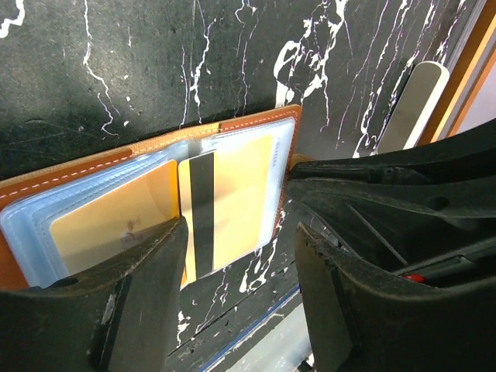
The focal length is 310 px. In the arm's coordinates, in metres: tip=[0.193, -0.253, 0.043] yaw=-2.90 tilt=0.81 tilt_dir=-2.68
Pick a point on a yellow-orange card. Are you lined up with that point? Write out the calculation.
Yellow-orange card: pixel (116, 221)
Where the gripper would land if it went straight down: (214, 208)
Offset right in the image ≈ -0.047 m
Offset up in the image ≈ 0.026 m, after correcting for the viewing angle (in raw pixels, the point is below the landing spot)
Image right, in the arm's axes = (cos(yaw), sin(yaw)) = (cos(-2.90), sin(-2.90)) = (-0.971, -0.239)
Image up, in the arm's axes = (-sin(yaw), cos(yaw)) = (0.239, -0.971)
Move = offset right × image right + offset up × image up = -0.047 × (-0.971, -0.239) + 0.026 × (0.239, -0.971) = (0.052, -0.014) m
New position = tip + move = (0.193, -0.253) + (0.052, -0.014) = (0.245, -0.267) m
Length of the move = √(0.052² + (-0.014)²) = 0.054 m
Lined up (within 0.02 m)? 0.054 ≥ 0.02, so no
